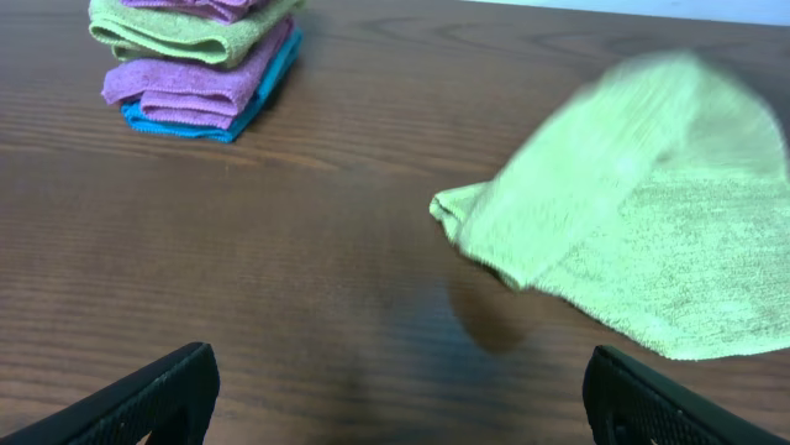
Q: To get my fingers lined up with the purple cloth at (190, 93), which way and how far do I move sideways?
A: 15.7cm to the left
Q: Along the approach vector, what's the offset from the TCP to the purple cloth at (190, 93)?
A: 24.2cm
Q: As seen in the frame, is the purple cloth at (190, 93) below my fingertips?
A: no
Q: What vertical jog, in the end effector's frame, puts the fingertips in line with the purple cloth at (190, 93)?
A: 2.8cm up
